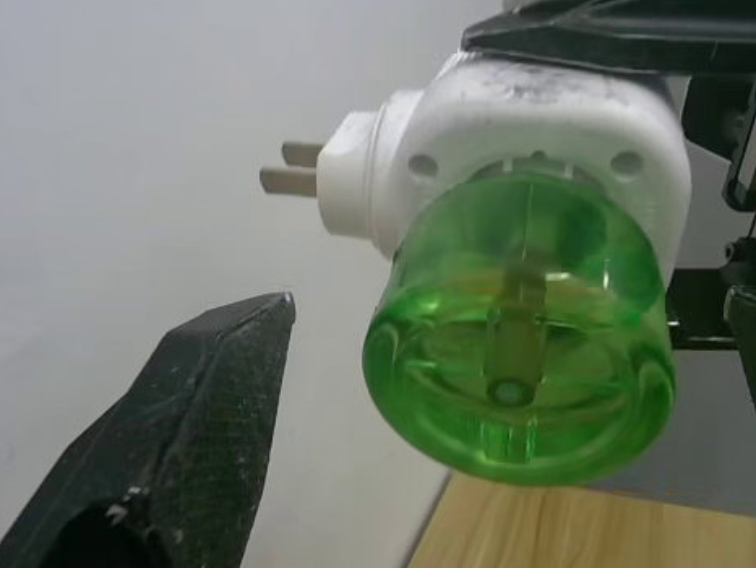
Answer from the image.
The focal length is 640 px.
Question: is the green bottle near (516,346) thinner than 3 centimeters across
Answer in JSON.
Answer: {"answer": false}

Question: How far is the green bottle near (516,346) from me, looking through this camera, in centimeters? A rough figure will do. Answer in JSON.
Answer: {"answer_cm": 9}

